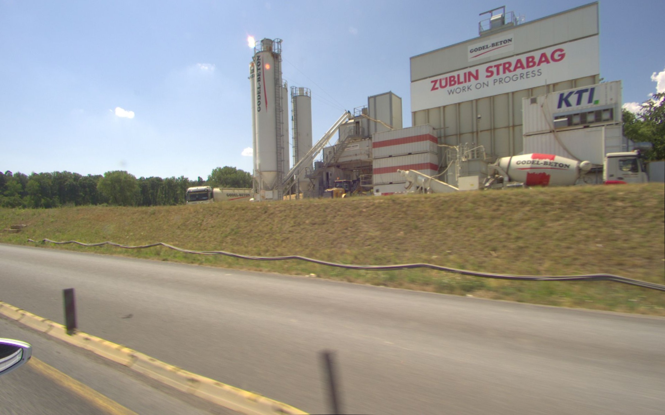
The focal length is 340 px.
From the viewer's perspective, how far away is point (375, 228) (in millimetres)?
13026

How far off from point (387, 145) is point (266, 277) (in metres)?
28.0

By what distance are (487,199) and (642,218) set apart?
4.15 meters

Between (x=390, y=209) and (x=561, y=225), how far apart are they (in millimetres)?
5770

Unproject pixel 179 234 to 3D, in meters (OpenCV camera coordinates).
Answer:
(-8.36, 1.07, 18.48)

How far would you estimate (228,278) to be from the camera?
8571 mm

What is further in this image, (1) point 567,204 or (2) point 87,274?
(1) point 567,204

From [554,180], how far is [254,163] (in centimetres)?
3068

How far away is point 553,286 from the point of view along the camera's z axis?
25.9ft

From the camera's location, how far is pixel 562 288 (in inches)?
302

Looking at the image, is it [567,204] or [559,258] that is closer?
[559,258]

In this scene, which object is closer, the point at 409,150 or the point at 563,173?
the point at 563,173

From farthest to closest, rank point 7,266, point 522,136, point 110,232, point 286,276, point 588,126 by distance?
point 522,136 > point 588,126 > point 110,232 > point 7,266 > point 286,276

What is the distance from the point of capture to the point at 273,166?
3576 centimetres

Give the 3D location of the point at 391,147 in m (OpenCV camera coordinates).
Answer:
(5.92, -6.45, 34.25)

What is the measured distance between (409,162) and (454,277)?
25084 millimetres

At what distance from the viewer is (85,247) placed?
17.5m

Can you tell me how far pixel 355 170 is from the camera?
42.7 m

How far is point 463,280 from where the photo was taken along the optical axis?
898 centimetres

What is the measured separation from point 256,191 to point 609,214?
118 feet

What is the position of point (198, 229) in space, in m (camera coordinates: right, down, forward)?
(-7.19, 0.79, 18.26)

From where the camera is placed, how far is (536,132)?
87.6 ft

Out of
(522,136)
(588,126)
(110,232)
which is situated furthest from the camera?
(522,136)
